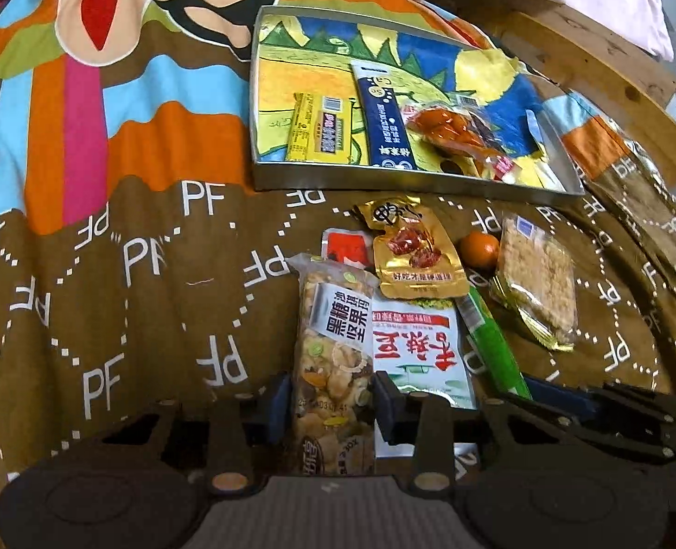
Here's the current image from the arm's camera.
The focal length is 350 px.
**Question:** How far does the camera sit from the gold meat pouch at (415,255) in inches? Answer in a sentence.
**Answer:** It's 9.0 in away.

**Question:** What's the camera depth reading for the orange-red meat snack at (456,130) in inches? Answer in a sentence.
**Answer:** It's 11.6 in away.

**Question:** What is the distance between the camera and the yellow bar at (317,128) in inches? Answer in a sentence.
**Answer:** The camera is 10.8 in from the yellow bar at (317,128).

**Question:** What's the length of the vector from the gold meat pouch at (415,255) to the orange-red meat snack at (456,130) in inches? Tell me briefly.
**Answer:** Best guess: 6.1 in.

**Question:** Is the red packet at (345,246) or is the navy packet at (387,116) the farther one from the camera? Answer in a sentence.
**Answer:** The navy packet is further away.

